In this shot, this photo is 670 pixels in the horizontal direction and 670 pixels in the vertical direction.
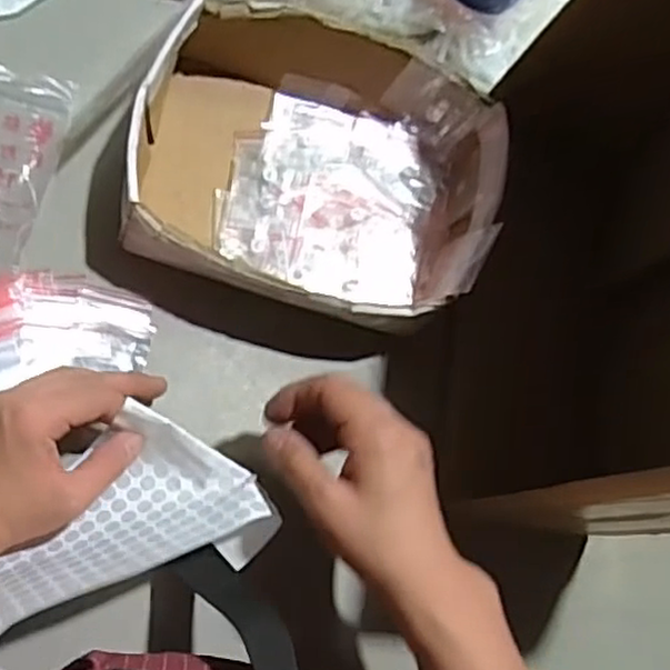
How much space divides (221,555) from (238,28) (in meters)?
0.344

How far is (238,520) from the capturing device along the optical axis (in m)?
0.408

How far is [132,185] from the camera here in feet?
1.499

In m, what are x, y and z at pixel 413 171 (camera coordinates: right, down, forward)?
(0.049, -0.109, 0.589)

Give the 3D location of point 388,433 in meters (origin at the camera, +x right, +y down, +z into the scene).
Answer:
(0.025, 0.054, 0.400)

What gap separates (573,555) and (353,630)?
0.185 m

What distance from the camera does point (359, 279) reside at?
545 mm

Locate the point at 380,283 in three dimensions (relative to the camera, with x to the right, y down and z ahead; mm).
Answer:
(26, -30, 548)

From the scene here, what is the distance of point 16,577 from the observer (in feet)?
1.260

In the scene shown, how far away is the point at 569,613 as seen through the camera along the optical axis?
56.0 centimetres

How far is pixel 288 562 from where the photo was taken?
50.9 cm

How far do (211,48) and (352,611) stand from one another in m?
0.391

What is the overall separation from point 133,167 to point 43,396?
150 millimetres

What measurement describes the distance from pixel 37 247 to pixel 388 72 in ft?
0.872

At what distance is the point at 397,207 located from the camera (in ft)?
1.878

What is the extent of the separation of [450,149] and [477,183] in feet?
0.125

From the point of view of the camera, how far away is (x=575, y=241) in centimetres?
63.9

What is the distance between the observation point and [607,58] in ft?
1.887
